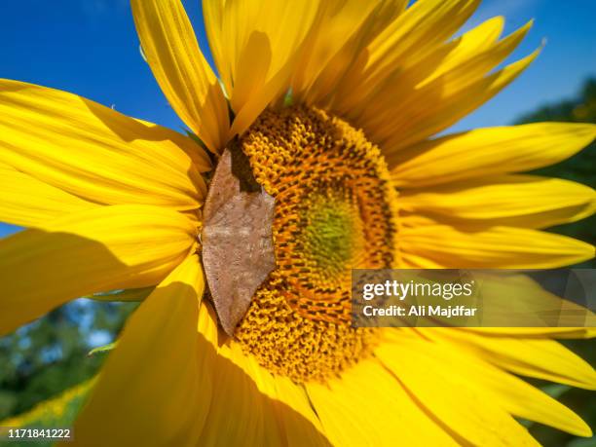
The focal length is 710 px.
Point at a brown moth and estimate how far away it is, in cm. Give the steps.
Location: (236, 237)
Edge pixels: (232, 334), (238, 147)
Size in the image = sqrt((238 - 232)^2 + (334 - 147)^2) = 187 px
Real size: about 4.6 cm
Distance = focal length * real size / size in the image = 710 * 4.6 / 187 = 17.5 cm
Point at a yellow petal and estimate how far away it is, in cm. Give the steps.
Location: (500, 388)
Edge pixels: (402, 341), (589, 432)
Size in the image = sqrt((589 - 402)^2 + (432 - 341)^2) = 208 px
Real size: about 6.2 cm
Distance = focal length * real size / size in the image = 710 * 6.2 / 208 = 21.2 cm
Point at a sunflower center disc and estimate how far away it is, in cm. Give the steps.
Location: (316, 241)
Edge pixels: (308, 379), (323, 112)
Size in the image = sqrt((323 - 308)^2 + (379 - 112)^2) = 267 px
Real size: about 7.6 cm
Distance = focal length * real size / size in the image = 710 * 7.6 / 267 = 20.2 cm
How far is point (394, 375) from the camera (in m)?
0.218
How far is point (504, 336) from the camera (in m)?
0.222
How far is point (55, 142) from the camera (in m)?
0.155
